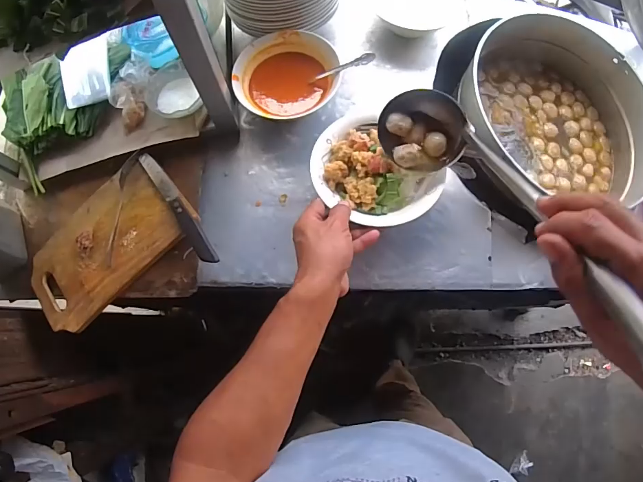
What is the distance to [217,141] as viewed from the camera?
615mm

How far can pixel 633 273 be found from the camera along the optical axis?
0.625 ft

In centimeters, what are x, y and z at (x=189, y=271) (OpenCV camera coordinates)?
(-18.3, 3.8, 56.8)

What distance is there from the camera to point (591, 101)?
68.1 centimetres

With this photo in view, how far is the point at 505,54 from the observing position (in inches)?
27.06

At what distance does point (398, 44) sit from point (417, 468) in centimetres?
62.2

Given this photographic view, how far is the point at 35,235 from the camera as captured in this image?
0.589 meters

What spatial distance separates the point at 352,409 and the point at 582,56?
3.482ft

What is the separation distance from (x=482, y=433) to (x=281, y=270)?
4.026 ft

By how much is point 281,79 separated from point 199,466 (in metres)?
0.508

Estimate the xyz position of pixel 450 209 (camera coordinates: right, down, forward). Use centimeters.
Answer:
(18.0, -4.7, 57.8)

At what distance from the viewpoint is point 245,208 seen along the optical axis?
0.593 metres

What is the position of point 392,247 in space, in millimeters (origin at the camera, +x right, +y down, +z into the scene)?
(98, 8, 584)

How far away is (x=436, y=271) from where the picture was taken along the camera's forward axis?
0.572 metres

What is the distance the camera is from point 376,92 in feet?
2.056

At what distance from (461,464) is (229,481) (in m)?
0.252

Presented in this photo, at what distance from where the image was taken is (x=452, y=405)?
139.5 centimetres

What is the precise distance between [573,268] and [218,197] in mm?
485
